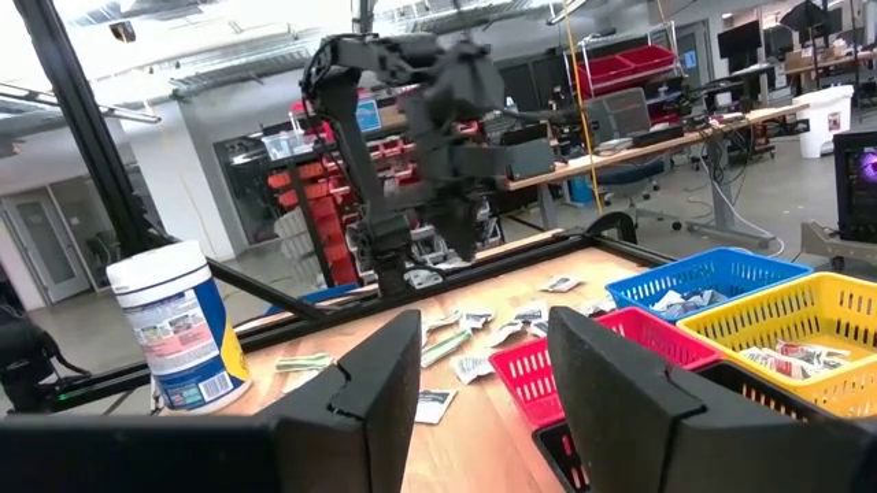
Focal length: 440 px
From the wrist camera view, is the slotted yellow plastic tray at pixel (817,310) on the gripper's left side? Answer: Nope.
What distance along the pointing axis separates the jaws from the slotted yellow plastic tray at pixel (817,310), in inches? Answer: 9.9
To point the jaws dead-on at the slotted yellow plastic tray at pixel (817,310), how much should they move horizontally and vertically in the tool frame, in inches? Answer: right 12.8; down 5.2
